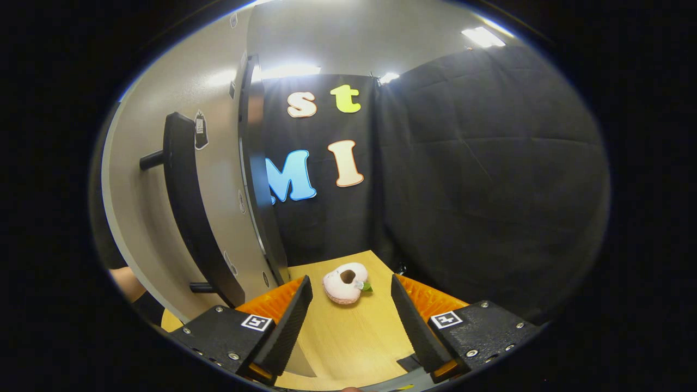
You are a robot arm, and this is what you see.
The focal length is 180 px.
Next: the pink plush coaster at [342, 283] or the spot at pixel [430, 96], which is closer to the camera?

pink plush coaster at [342, 283]

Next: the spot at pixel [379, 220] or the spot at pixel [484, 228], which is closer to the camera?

spot at pixel [484, 228]

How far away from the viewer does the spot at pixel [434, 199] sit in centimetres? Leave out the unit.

80.4

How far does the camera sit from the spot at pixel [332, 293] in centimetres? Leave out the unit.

48.8

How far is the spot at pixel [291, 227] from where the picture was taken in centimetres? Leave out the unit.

85.2

